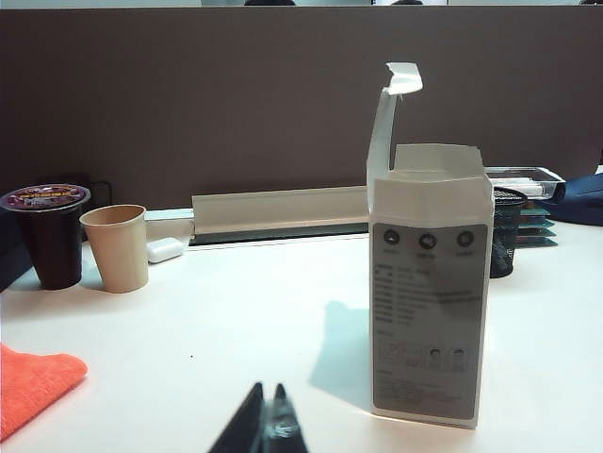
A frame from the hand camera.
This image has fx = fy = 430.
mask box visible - yes
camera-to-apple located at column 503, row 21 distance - not in frame
